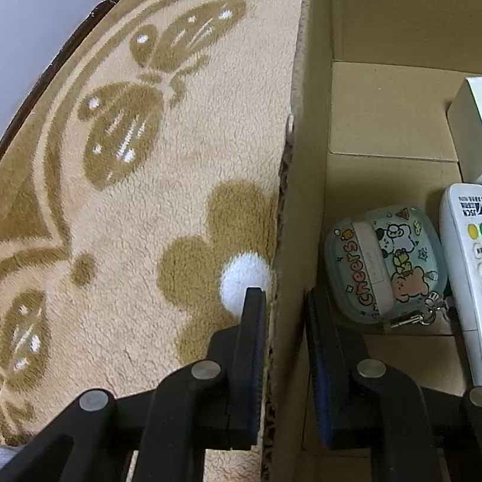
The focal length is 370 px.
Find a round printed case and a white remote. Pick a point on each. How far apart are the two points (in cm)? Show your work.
Round printed case: at (385, 261), depth: about 15.7 cm
White remote: at (477, 261), depth: about 14.9 cm
Difference in the image plane: about 4.3 cm
Depth difference = 15.7 - 14.9 = 0.8 cm
Distance = sqrt(difference in the image plane^2 + depth difference^2) = sqrt(4.3^2 + 0.8^2) = 4.4 cm
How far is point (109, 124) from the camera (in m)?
0.265
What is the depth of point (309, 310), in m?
0.108
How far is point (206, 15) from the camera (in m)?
0.285
